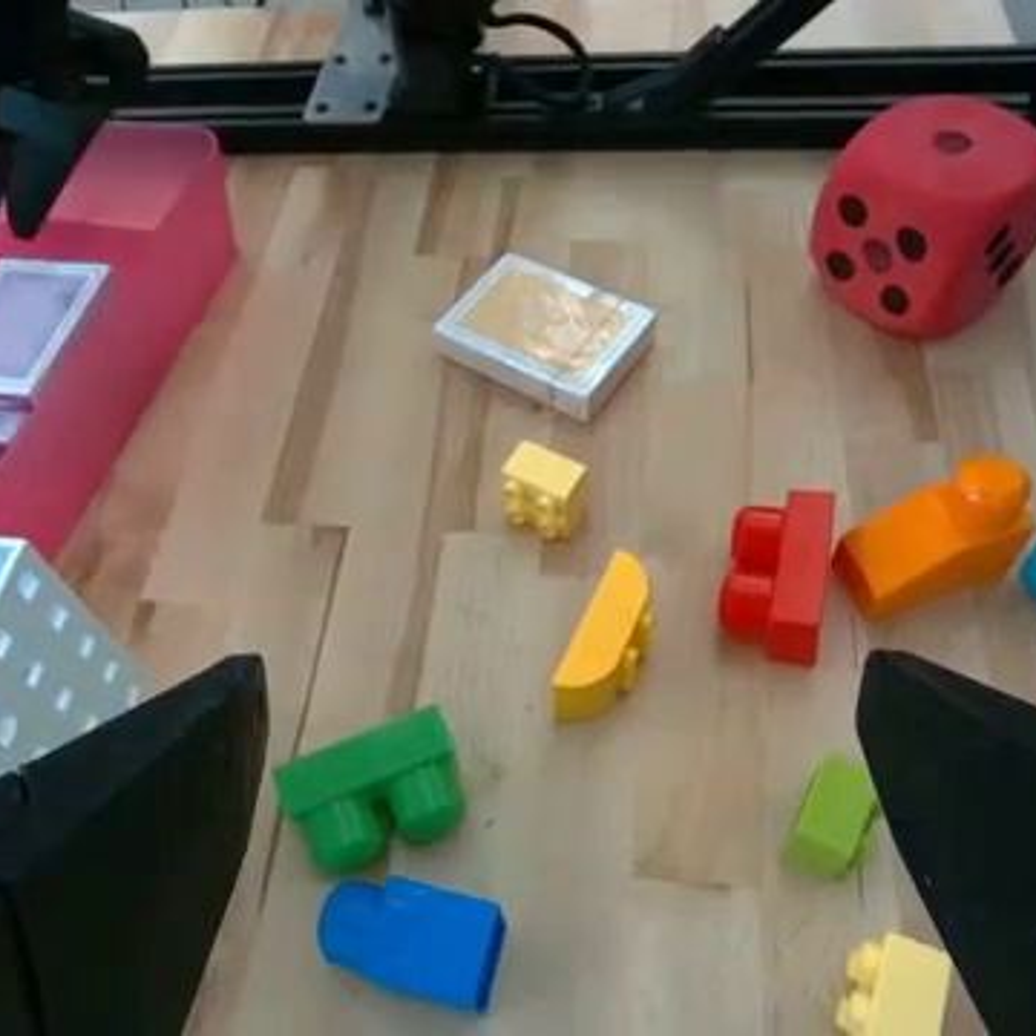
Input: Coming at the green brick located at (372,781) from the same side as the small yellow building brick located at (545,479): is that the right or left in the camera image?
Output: right
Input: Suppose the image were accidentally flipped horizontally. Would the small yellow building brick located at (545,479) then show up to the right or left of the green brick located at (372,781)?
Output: left
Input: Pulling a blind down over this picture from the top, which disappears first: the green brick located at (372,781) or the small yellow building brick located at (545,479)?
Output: the small yellow building brick
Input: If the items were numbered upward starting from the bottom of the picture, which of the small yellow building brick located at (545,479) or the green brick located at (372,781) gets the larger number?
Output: the small yellow building brick
